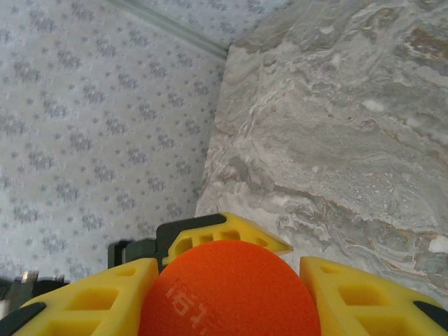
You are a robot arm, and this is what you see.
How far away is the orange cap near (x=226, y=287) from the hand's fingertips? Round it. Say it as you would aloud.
Two centimetres.
